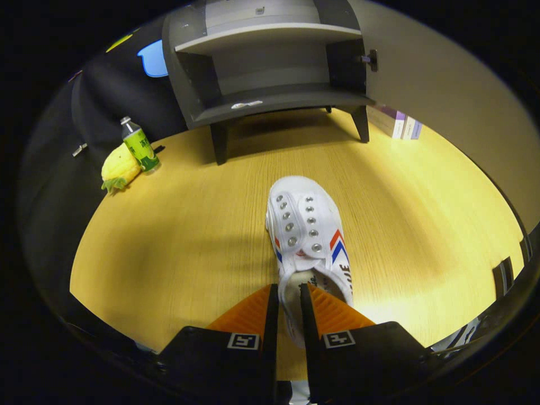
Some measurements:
the spot at <169, 234> distance to camera	257mm.
the spot at <425, 309> or the spot at <201, 147> farther away	The spot at <201, 147>.
more remote of the spot at <182, 257> and the spot at <242, 139>	The spot at <242, 139>.
distance camera to the spot at <286, 169>	310mm.
estimated depth of the spot at <220, 143>	323mm.
